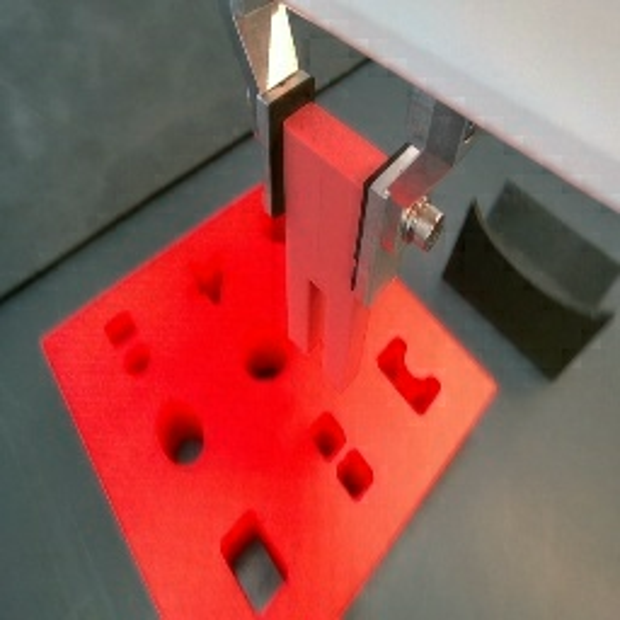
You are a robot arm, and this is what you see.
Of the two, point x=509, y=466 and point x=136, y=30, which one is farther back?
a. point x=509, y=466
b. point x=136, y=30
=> b.
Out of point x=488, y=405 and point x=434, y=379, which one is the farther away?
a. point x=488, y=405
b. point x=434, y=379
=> a.
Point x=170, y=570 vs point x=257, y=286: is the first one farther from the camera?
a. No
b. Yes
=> a.
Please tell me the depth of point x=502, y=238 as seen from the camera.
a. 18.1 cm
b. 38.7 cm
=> b.
